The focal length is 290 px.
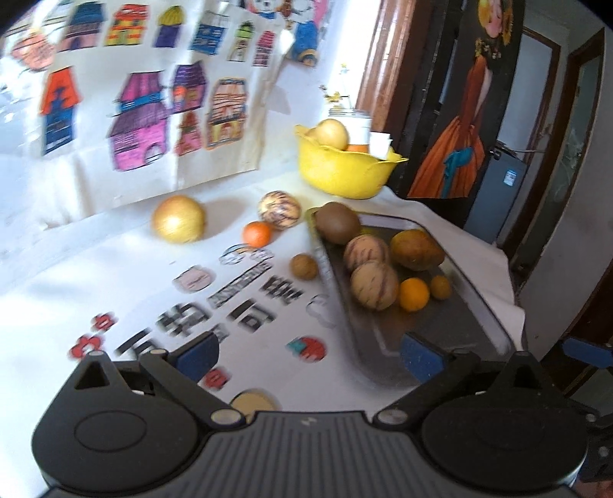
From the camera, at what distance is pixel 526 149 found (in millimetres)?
1632

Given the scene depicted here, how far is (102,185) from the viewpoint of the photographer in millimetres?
230

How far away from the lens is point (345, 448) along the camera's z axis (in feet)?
0.156

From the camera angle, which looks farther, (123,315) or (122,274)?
(122,274)

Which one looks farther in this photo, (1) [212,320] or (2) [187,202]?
(2) [187,202]

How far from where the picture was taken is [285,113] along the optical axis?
0.471m

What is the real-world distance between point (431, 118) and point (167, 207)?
801mm

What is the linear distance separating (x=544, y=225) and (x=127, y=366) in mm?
2499

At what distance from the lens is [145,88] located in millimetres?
220

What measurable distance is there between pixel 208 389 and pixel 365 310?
16.6 centimetres

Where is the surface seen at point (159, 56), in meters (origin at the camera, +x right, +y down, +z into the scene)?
(-0.159, -0.222, 0.208)

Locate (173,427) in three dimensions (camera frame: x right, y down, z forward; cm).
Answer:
(-3.1, 3.7, 5.2)

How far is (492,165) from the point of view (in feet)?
4.603

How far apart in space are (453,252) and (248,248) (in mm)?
331

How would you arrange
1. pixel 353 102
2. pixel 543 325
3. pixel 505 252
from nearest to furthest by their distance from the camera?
pixel 353 102
pixel 543 325
pixel 505 252

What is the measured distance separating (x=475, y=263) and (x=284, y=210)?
0.328 metres

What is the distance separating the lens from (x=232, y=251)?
0.308m

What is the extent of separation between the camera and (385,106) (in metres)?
0.522

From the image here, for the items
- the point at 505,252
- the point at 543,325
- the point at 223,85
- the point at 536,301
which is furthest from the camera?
the point at 505,252

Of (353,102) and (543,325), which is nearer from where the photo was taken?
(353,102)

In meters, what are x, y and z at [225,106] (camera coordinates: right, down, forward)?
(-0.116, -0.220, 0.336)

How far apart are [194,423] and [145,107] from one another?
31.3cm

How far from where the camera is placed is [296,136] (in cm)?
53.1
